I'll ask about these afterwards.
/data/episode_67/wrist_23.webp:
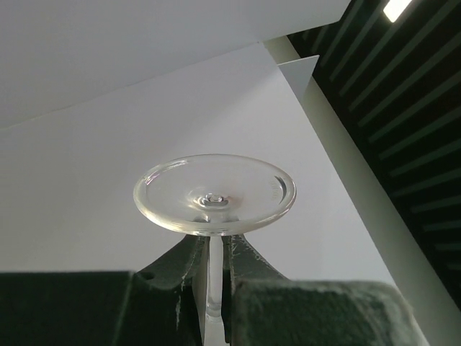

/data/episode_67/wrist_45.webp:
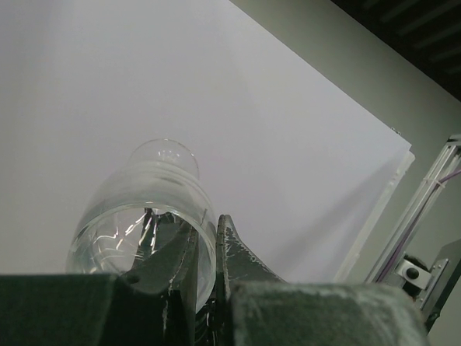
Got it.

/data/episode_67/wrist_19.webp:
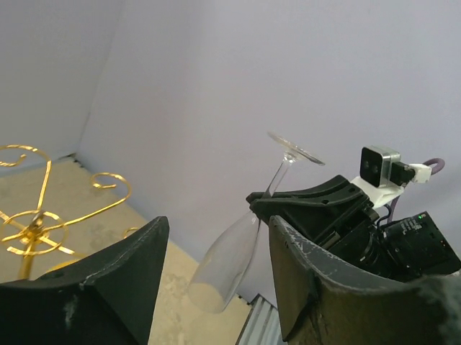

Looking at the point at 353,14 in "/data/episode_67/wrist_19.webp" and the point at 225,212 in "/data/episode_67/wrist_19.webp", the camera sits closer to the point at 353,14 in "/data/episode_67/wrist_19.webp".
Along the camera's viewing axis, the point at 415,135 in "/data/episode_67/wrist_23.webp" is 1.79 m out.
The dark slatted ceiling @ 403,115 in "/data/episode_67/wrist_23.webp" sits 1.81 m from the camera.
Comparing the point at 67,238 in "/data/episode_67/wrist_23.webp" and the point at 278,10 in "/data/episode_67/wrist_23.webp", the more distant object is the point at 278,10 in "/data/episode_67/wrist_23.webp".
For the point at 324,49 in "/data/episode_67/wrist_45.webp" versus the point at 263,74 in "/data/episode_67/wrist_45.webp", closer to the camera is the point at 263,74 in "/data/episode_67/wrist_45.webp".
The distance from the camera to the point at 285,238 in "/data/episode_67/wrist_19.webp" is 0.11 m.
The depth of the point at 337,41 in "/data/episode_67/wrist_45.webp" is 2.05 m.
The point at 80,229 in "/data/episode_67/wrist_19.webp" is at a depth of 0.69 m.
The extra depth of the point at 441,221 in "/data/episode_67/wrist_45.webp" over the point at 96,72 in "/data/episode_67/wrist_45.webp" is 1.56 m.
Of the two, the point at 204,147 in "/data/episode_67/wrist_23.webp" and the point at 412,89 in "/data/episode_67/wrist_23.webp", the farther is the point at 412,89 in "/data/episode_67/wrist_23.webp".
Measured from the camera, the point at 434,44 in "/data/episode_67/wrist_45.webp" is 2.04 m away.
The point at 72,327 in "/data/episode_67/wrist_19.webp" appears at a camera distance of 0.06 m.
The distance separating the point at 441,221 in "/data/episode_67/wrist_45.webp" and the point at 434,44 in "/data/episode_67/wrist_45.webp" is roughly 1.23 m.
